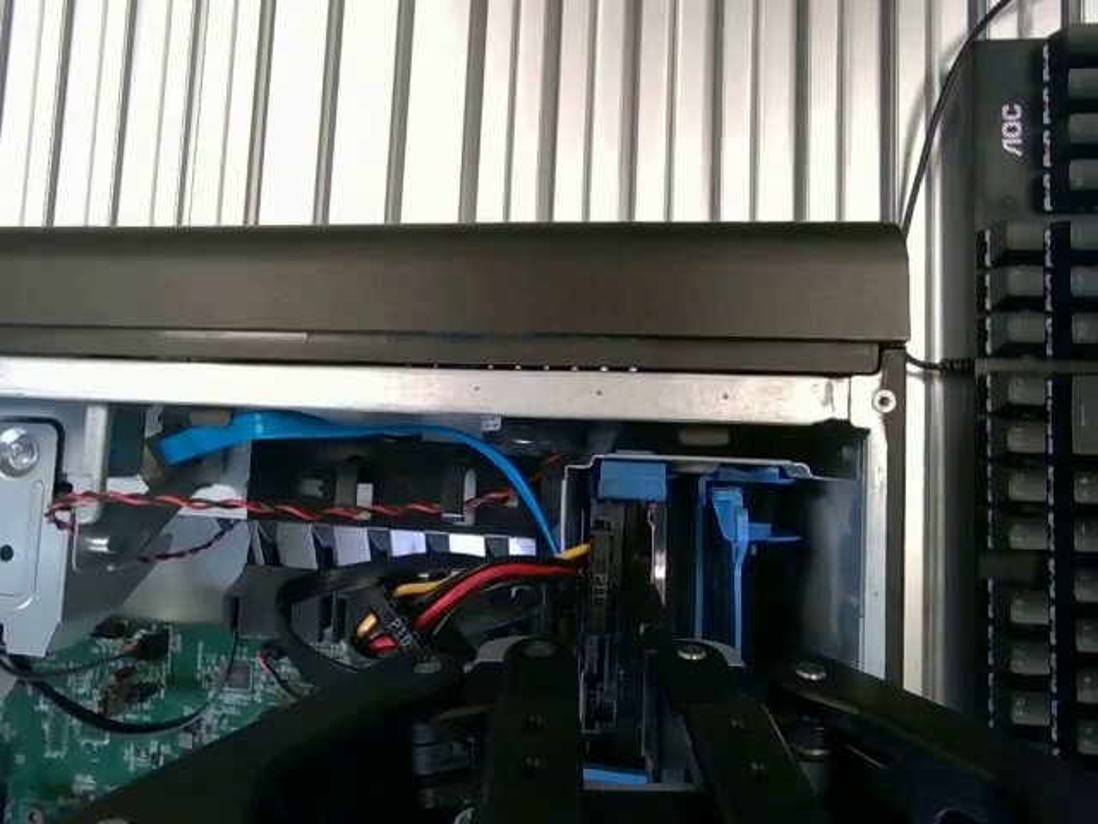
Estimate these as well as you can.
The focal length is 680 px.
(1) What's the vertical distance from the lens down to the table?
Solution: about 324 mm
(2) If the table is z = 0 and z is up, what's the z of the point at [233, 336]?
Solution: about 171 mm
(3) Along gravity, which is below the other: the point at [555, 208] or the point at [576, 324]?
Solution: the point at [555, 208]
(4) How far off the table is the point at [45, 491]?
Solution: about 98 mm
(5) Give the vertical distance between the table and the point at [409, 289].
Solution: about 173 mm
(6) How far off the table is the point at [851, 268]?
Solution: about 174 mm
